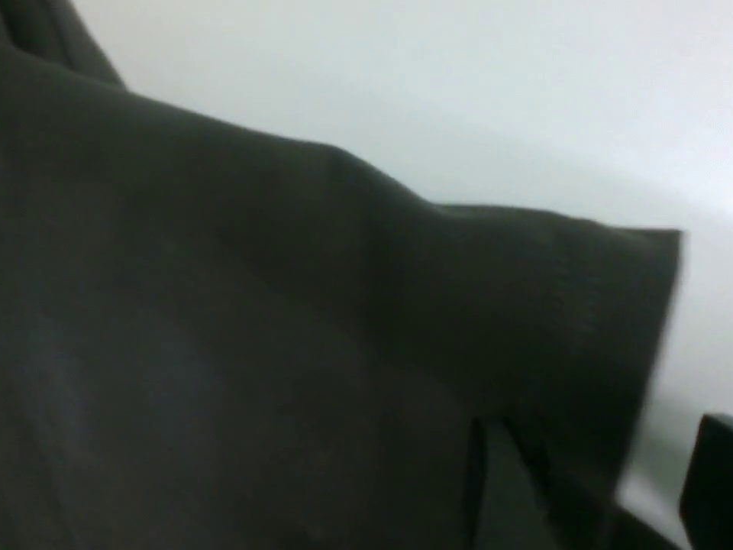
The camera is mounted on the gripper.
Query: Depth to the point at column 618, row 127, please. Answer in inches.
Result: Around 6 in.
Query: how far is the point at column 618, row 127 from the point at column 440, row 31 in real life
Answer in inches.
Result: Around 2 in.
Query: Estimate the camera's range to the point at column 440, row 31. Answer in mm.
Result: Around 165 mm.
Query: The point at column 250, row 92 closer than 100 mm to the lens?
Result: Nope.
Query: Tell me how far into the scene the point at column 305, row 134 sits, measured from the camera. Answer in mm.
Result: Around 178 mm.
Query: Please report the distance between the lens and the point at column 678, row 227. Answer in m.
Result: Around 0.14 m.
